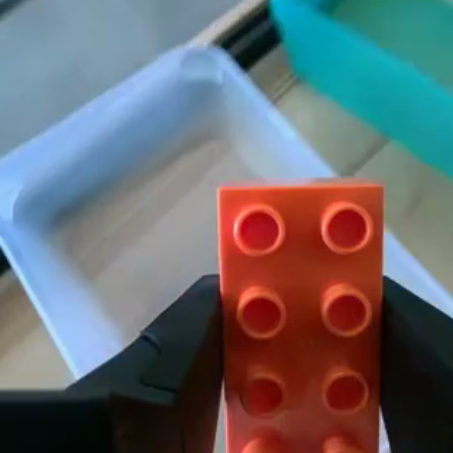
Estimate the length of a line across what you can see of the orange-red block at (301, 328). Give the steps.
Real span ≈ 2.9 cm
Opposite edges: (225, 328), (379, 328)
Span in the image = 379 - 225 = 154 px
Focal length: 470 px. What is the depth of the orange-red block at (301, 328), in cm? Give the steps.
Distance from the camera = focal length · real span / span in the image = 470 · 2.9 / 154 = 8.9 cm
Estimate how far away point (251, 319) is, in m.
0.088
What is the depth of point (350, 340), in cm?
8.8
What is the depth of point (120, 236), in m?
0.259
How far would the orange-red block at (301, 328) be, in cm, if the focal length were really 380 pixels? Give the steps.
Distance from the camera = focal length · real span / span in the image = 380 · 2.9 / 154 = 7.2 cm
